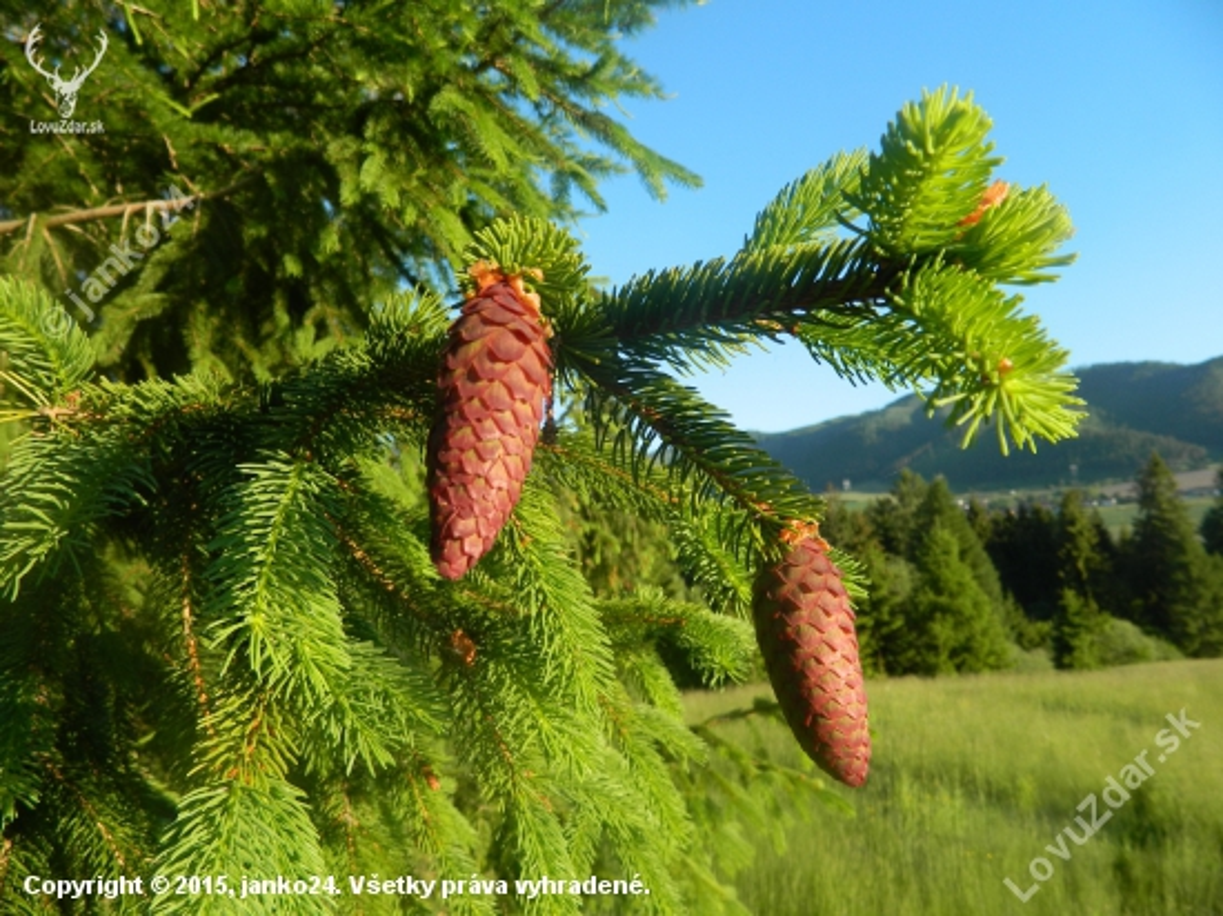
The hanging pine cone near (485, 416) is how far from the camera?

The range from the camera to the hanging pine cone near (485, 416) is 10.3 inches.

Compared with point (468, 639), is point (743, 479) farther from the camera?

No

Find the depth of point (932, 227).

Point (932, 227) appears at a camera distance of 10.2 inches.

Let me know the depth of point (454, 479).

The distance from the camera to point (454, 479) comes out to 10.2 inches.

